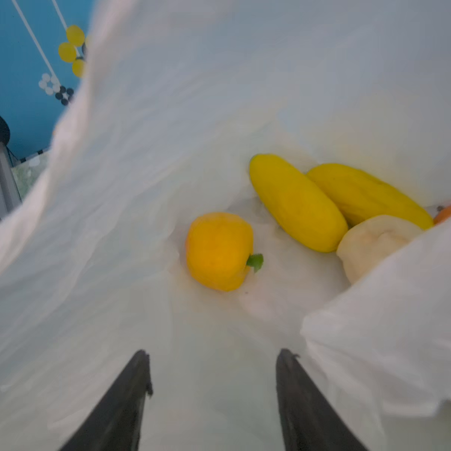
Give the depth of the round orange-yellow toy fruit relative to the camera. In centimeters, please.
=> Approximately 20.8cm.
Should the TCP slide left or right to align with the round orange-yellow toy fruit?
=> From what I can see, right.
